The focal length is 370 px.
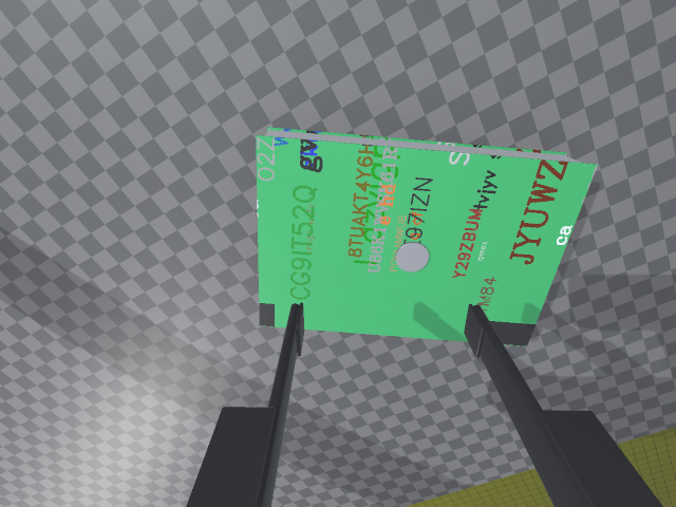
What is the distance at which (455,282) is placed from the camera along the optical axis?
22.8 centimetres

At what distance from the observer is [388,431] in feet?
1.095

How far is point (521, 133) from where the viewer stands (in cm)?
21.8

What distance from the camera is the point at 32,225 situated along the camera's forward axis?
0.251m

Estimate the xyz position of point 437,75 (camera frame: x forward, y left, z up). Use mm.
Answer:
(206, -55, 98)

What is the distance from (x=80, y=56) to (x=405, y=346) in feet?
0.916

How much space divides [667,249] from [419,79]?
20.3 centimetres

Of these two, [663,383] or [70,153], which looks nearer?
[70,153]

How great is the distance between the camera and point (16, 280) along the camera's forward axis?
0.271 metres

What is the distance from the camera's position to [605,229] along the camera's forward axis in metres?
0.244

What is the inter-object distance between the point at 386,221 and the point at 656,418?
313 mm

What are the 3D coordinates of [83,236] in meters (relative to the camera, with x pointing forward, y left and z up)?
(0.254, 0.173, 0.012)

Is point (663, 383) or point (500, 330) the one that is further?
point (663, 383)

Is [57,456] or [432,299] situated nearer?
[432,299]

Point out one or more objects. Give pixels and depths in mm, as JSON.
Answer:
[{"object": "book", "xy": [394, 202], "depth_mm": 206}, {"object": "coin", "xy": [412, 257], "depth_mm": 218}]

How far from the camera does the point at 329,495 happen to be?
14.89 inches

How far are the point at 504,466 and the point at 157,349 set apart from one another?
0.330m

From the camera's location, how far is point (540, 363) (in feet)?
0.969
